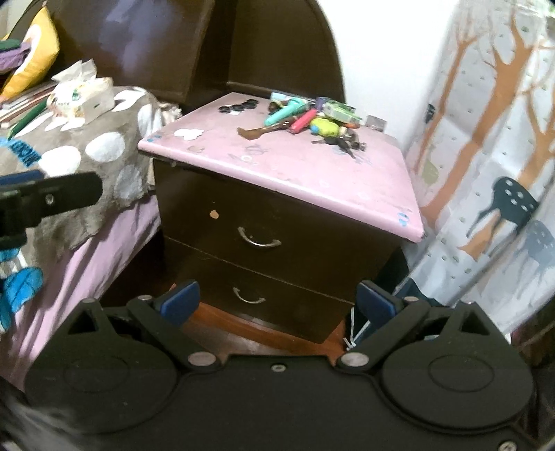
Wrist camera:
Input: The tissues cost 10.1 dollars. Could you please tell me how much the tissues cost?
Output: 10.1 dollars
Input: From this vantage point, how far off is the spot at pixel (355,284)? Answer in a sentence.
Output: The camera sees the spot at pixel (355,284) at a depth of 17.6 inches.
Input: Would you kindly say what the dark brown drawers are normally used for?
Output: Storing things
Input: How much farther away does the grey spotted blanket at (104,152) sit than the tree-and-deer patterned cover at (485,138)? Answer in a sentence.
Output: The depth gap between the tree-and-deer patterned cover at (485,138) and the farther grey spotted blanket at (104,152) is 5.1 inches.
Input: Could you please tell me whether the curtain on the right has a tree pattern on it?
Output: Yes, it does
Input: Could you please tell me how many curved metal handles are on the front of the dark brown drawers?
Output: Two handles
